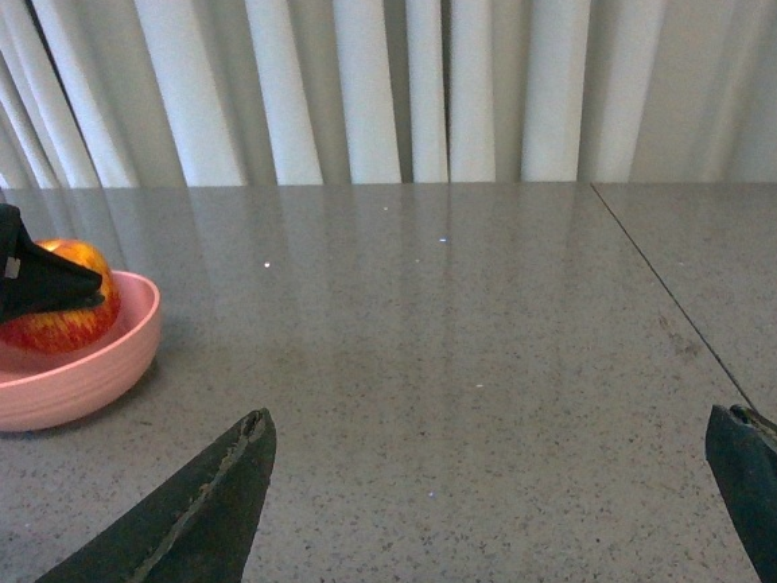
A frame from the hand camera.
Question: Would the gripper still be short of the bowl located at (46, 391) after advancing 290 millimetres in the direction it points? Reply YES or NO.
Answer: NO

Question: How far left or right should I steer the arm to line up with the apple? Reply in plain English.
Answer: 244 millimetres to the left.

Question: how much to nudge the hand left or right for the bowl
Reply in plain English.
Answer: 220 millimetres to the left, approximately.

